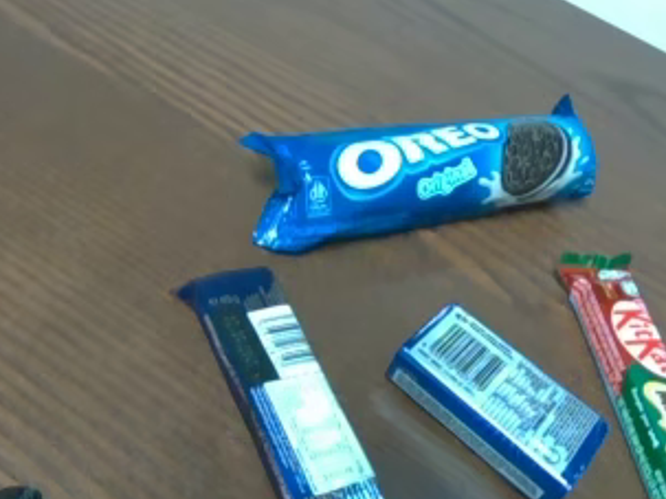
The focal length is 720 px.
From where the picture was taken, point (194, 368) is about 10.1 in away.
Point (379, 132) is at a depth of 12.3 in.
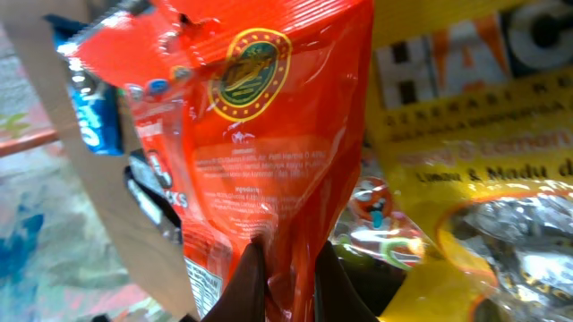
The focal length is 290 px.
From where the picture was taken, point (478, 13) is about 3.8 in away.
Point (39, 46) is at a depth of 18.4 in.
